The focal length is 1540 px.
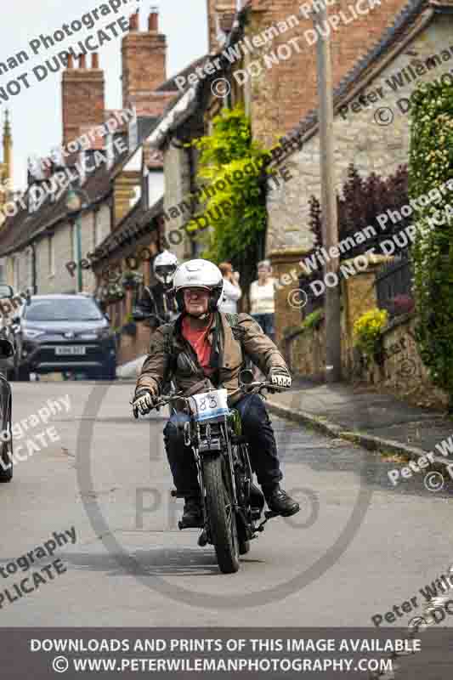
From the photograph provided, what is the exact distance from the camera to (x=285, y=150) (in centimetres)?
3177

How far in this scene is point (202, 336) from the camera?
348 inches

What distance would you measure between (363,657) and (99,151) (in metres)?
68.8

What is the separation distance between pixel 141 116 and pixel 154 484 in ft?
160

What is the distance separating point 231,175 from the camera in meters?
32.6

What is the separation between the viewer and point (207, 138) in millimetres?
33969

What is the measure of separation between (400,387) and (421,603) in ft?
38.6

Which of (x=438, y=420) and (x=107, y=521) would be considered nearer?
(x=107, y=521)

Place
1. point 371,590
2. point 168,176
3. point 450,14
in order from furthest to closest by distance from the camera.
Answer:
point 168,176 → point 450,14 → point 371,590

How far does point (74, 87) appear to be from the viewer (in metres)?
73.8

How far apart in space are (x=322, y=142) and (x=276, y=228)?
34.4ft

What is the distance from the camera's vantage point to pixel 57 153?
3014 inches

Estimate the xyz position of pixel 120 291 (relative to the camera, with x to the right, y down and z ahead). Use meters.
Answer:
(-4.07, -1.84, 58.94)

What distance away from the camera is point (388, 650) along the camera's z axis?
6250 millimetres

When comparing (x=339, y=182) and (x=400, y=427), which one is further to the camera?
(x=339, y=182)

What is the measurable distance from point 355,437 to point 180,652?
9.08 m

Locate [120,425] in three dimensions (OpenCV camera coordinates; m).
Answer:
(-1.22, 0.98, 17.75)

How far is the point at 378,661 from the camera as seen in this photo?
239 inches

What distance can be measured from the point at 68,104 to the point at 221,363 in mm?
66569

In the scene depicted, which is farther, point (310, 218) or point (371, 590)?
point (310, 218)

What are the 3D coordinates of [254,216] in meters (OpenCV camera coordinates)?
(0.59, -2.62, 32.56)

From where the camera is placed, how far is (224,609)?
283 inches

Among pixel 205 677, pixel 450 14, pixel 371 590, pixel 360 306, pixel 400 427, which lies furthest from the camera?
pixel 450 14
